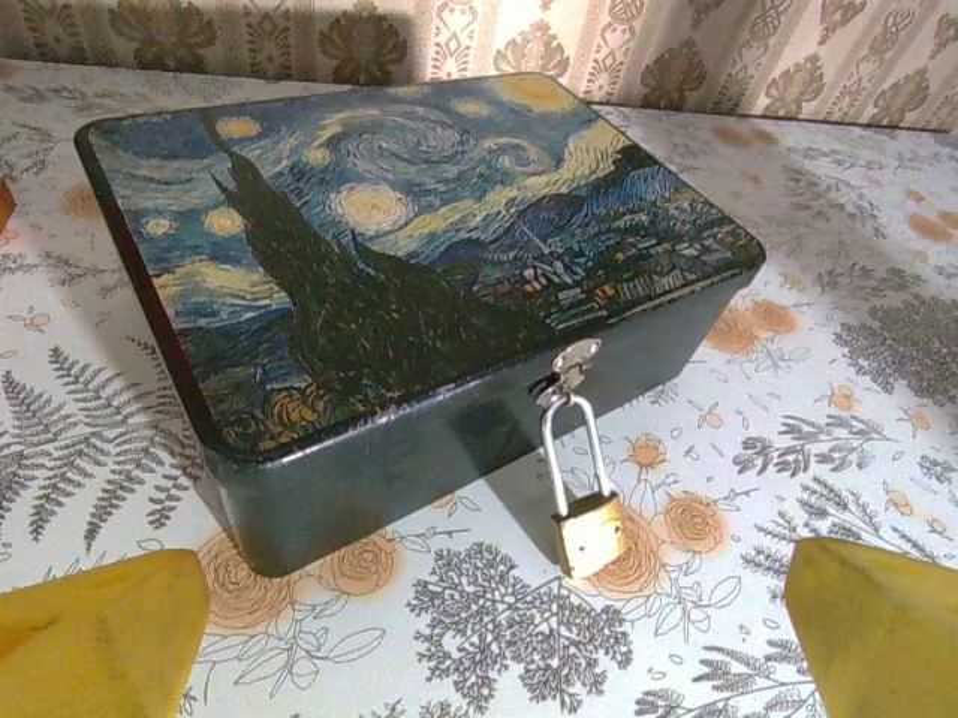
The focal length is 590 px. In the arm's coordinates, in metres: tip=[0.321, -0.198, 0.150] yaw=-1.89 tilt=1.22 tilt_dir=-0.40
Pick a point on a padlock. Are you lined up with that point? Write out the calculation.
Padlock: at (587, 527)
Going straight down, the gripper lands: below the picture
Offset right in the picture ≈ 0.061 m
Offset up in the picture ≈ 0.068 m
Picture right, in the arm's axes = (cos(yaw), sin(yaw)) = (cos(-1.89), sin(-1.89)) = (-0.314, -0.949)
Picture up, in the arm's axes = (-sin(yaw), cos(yaw)) = (0.949, -0.314)
Move = offset right × picture right + offset up × picture up = 0.061 × (-0.314, -0.949) + 0.068 × (0.949, -0.314) = (0.045, -0.079) m
Target = tip + move = (0.321, -0.198) + (0.045, -0.079) = (0.366, -0.277) m
Distance to move = √(0.045² + (-0.079)²) = 0.091 m
Lined up (within 0.02 m)? 0.091 ≥ 0.02, so no
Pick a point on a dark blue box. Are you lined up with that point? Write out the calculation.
Dark blue box: at (376, 269)
Going straight down, the gripper lands: below the picture
Offset right in the picture ≈ -0.032 m
Offset up in the picture ≈ 0.124 m
Picture right, in the arm's axes = (cos(yaw), sin(yaw)) = (cos(-1.89), sin(-1.89)) = (-0.314, -0.949)
Picture up, in the arm's axes = (-sin(yaw), cos(yaw)) = (0.949, -0.314)
Move = offset right × picture right + offset up × picture up = -0.032 × (-0.314, -0.949) + 0.124 × (0.949, -0.314) = (0.128, -0.009) m
Target = tip + move = (0.321, -0.198) + (0.128, -0.009) = (0.449, -0.207) m
Distance to move = √(0.128² + (-0.009)²) = 0.128 m
Lined up (within 0.02 m)? 0.128 ≥ 0.02, so no
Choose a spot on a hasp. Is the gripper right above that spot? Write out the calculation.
Hasp: at (569, 364)
Going straight down, the gripper lands: below the picture
Offset right in the picture ≈ 0.040 m
Offset up in the picture ≈ 0.103 m
Picture right, in the arm's axes = (cos(yaw), sin(yaw)) = (cos(-1.89), sin(-1.89)) = (-0.314, -0.949)
Picture up, in the arm's axes = (-sin(yaw), cos(yaw)) = (0.949, -0.314)
Move = offset right × picture right + offset up × picture up = 0.040 × (-0.314, -0.949) + 0.103 × (0.949, -0.314) = (0.085, -0.070) m
Target = tip + move = (0.321, -0.198) + (0.085, -0.070) = (0.406, -0.268) m
Distance to move = √(0.085² + (-0.070)²) = 0.110 m
Lined up (within 0.02 m)? 0.110 ≥ 0.02, so no
